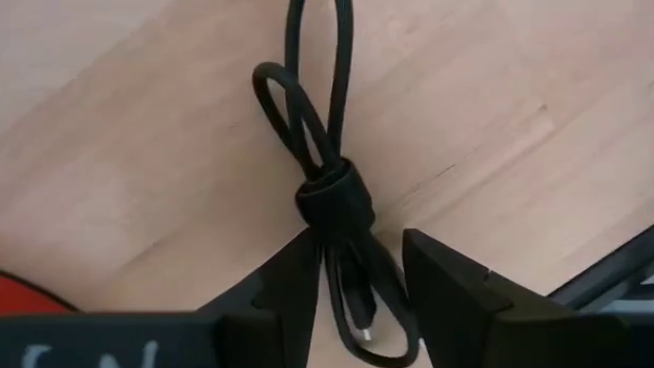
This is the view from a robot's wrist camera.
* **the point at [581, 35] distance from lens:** 9.6 centimeters.
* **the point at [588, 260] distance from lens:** 11.9 centimeters.
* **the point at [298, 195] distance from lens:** 8.8 centimeters.
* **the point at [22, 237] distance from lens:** 9.4 centimeters.
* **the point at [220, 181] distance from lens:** 9.6 centimeters.
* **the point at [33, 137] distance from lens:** 8.7 centimeters.
